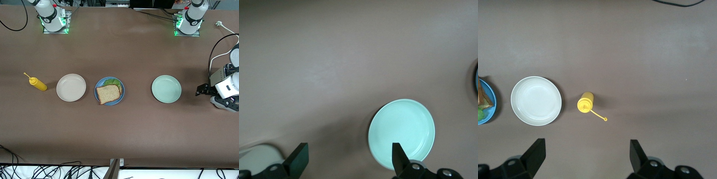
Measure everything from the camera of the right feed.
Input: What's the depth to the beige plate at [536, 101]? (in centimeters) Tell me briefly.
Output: The depth of the beige plate at [536, 101] is 58.3 cm.
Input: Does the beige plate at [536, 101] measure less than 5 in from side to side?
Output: No
